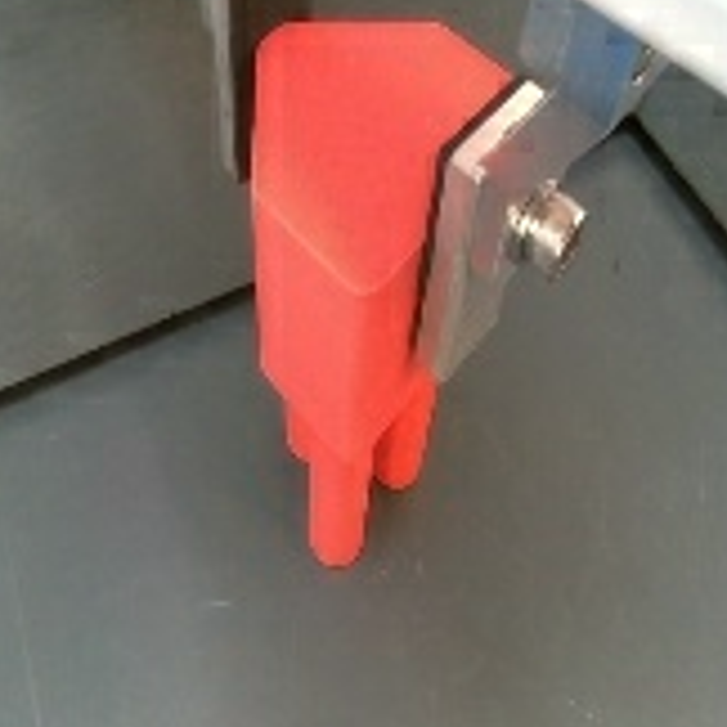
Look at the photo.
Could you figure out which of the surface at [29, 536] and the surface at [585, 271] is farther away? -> The surface at [585, 271].
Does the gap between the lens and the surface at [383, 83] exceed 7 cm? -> Yes.
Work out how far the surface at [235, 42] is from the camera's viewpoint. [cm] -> 14.5 cm.
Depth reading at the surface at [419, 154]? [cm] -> 13.6 cm.
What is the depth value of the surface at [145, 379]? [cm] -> 22.2 cm.
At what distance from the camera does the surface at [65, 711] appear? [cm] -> 17.5 cm.
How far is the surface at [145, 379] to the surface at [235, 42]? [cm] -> 10.3 cm.
